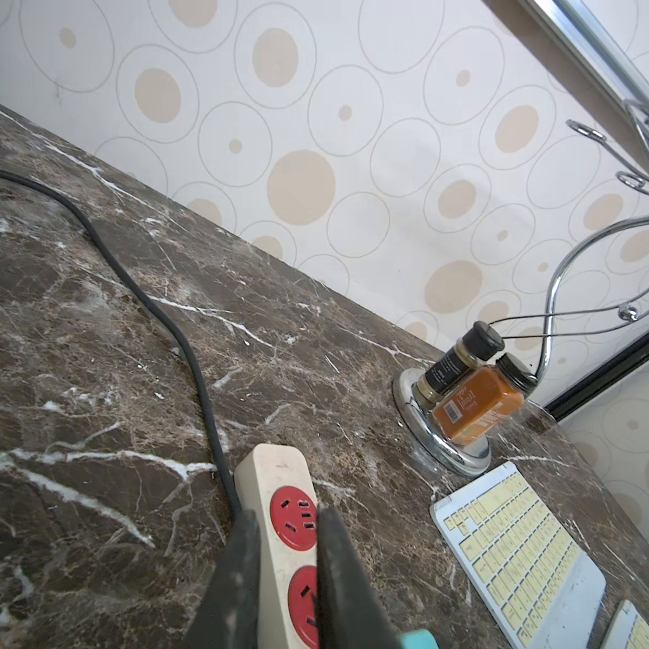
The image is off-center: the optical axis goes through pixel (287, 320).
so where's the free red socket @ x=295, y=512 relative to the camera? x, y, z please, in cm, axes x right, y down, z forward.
(0.6, 11.2, 23.0)
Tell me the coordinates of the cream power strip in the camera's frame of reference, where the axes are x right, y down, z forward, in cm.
(-0.8, 9.5, 24.2)
